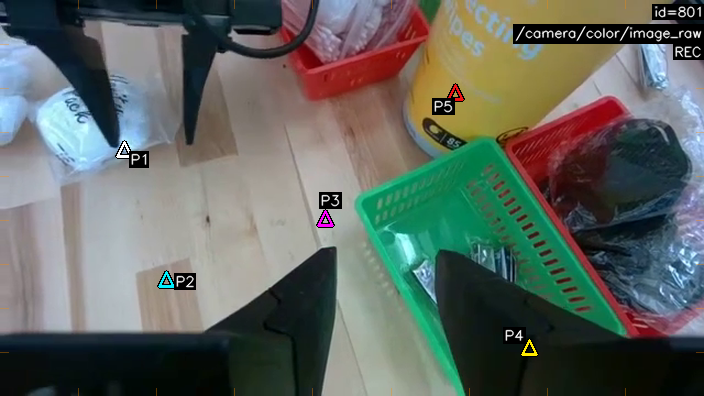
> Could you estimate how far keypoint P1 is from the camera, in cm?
Its depth is about 26 cm.
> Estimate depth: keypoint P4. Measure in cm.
The depth is 6 cm.
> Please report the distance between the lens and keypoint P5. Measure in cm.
Its depth is about 23 cm.
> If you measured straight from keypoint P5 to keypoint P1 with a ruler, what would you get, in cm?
They're about 24 cm apart.
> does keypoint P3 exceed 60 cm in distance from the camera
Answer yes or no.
no
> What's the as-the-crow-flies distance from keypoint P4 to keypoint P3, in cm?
Best guess: 23 cm.
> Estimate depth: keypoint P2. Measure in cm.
I'd estimate 25 cm.
